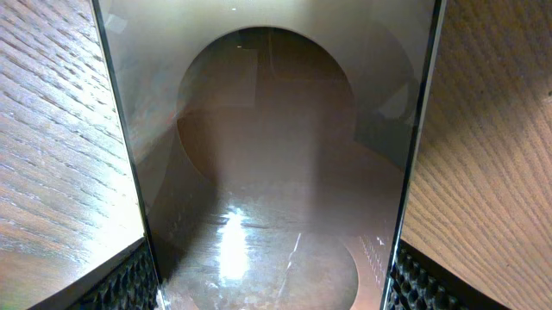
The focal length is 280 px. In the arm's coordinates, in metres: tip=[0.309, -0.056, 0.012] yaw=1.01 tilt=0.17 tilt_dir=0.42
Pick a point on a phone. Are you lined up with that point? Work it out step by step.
Phone: at (271, 89)
Where the gripper would land: (275, 254)
Gap right in the picture ≈ -0.001 m
Gap up in the picture ≈ 0.057 m
Picture right, in the arm's axes = (cos(yaw), sin(yaw)) = (cos(1.01), sin(1.01)) = (0.532, 0.847)
Picture up, in the arm's axes = (-sin(yaw), cos(yaw)) = (-0.847, 0.532)
Move = gap right × picture right + gap up × picture up = -0.001 × (0.532, 0.847) + 0.057 × (-0.847, 0.532) = (-0.049, 0.029) m
New position = tip + move = (0.309, -0.056) + (-0.049, 0.029) = (0.260, -0.027) m
Distance to move = √((-0.049)² + 0.029²) = 0.057 m
Lined up (within 0.02 m)? 0.057 ≥ 0.02, so no
